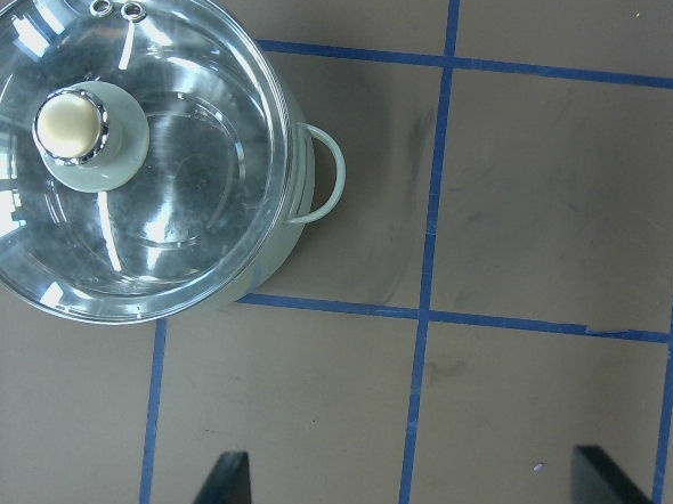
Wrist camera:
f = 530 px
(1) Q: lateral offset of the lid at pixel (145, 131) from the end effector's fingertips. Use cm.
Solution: 15.1 centimeters left
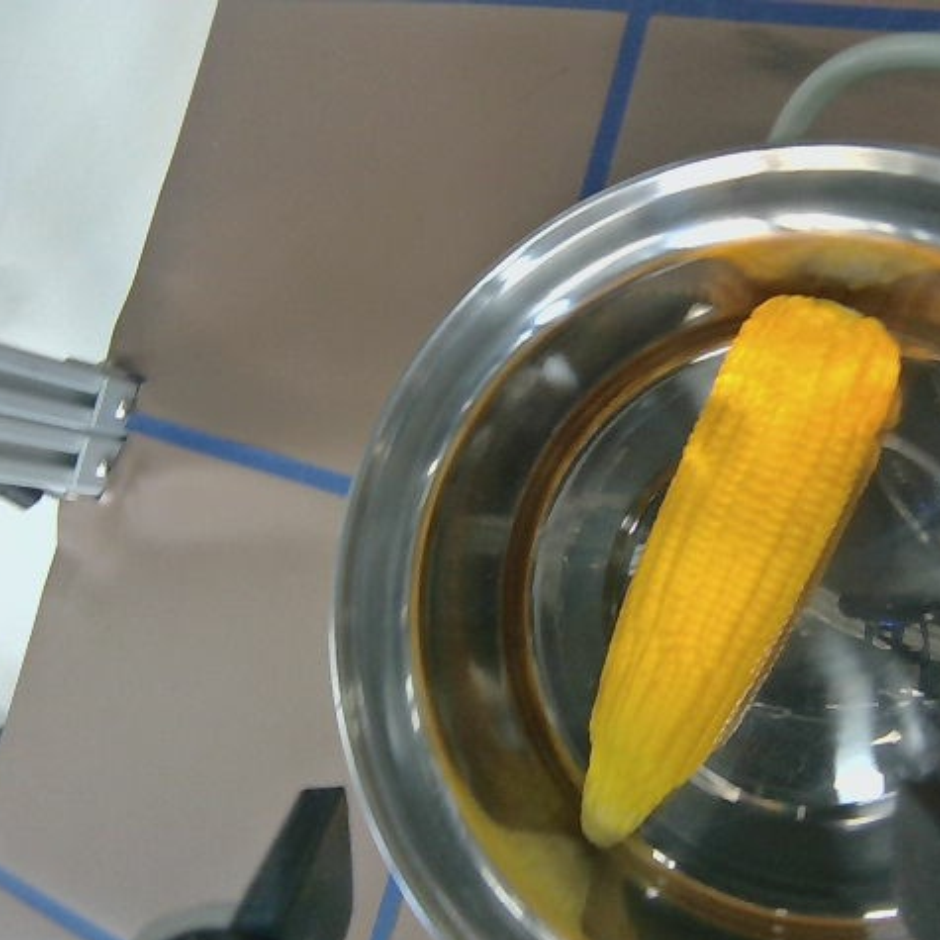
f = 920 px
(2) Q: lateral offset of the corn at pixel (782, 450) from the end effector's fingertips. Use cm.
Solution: 5.4 centimeters right
